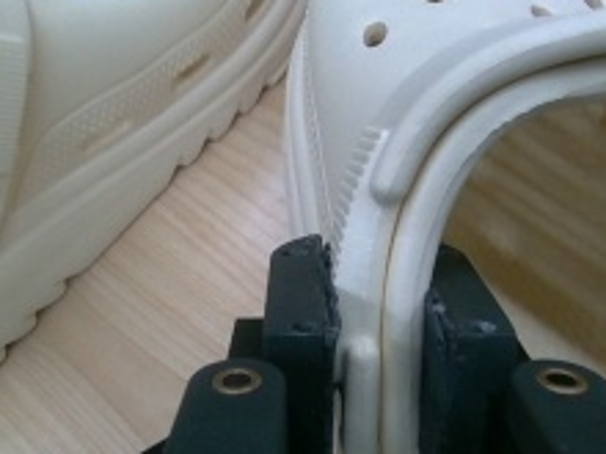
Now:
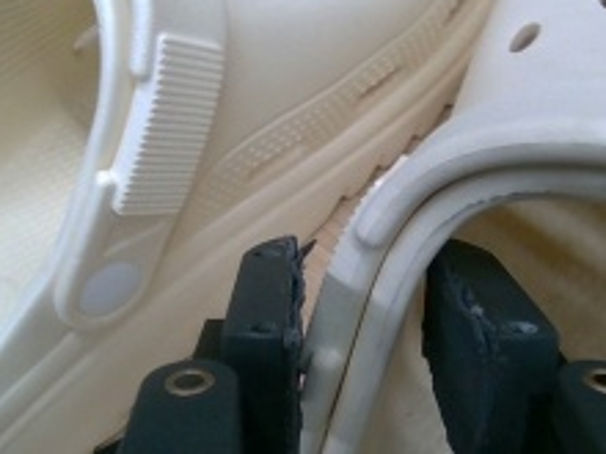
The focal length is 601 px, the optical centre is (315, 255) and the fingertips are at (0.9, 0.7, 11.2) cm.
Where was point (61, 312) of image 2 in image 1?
out of view
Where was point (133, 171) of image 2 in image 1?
out of view
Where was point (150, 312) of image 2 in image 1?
[4, 259]
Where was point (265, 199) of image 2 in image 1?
[103, 165]
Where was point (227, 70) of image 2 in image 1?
[35, 58]
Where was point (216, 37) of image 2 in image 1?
[19, 32]
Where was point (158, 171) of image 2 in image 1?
out of view
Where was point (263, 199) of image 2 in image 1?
[100, 165]
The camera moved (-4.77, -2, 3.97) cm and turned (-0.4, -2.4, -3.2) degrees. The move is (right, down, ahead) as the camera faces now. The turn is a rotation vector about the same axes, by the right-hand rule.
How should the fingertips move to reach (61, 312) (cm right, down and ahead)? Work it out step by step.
Same point in image 1: out of view, so can't triangulate
Estimated depth ≈ 13.1 cm
Right of the camera = (x − centre x) × depth ÷ focal length = (61 − 315) × 13.1 ÷ 601 = -5.5 cm
Down from the camera = (y − centre y) × depth ÷ focal length = (312 − 255) × 13.1 ÷ 601 = 1.2 cm
Offset = (right, down, depth) − fingertips = (-5.5, 1.2, 13.1) − (0.9, 0.7, 11.2) = (-6.4, 0.5, 1.9) cm
Would the fingertips close on that exact spot? no
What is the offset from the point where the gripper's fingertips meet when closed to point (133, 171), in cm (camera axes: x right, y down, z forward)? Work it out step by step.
Same point in image 1: out of view, so can't triangulate
Estimated depth ≈ 11.6 cm
Right of the camera = (x − centre x) × depth ÷ focal length = (133 − 315) × 11.6 ÷ 601 = -3.5 cm
Down from the camera = (y − centre y) × depth ÷ focal length = (171 − 255) × 11.6 ÷ 601 = -1.6 cm
Offset = (right, down, depth) − fingertips = (-3.5, -1.6, 11.6) − (0.9, 0.7, 11.2) = (-4.4, -2.3, 0.4) cm
Would the fingertips close on that exact spot? no
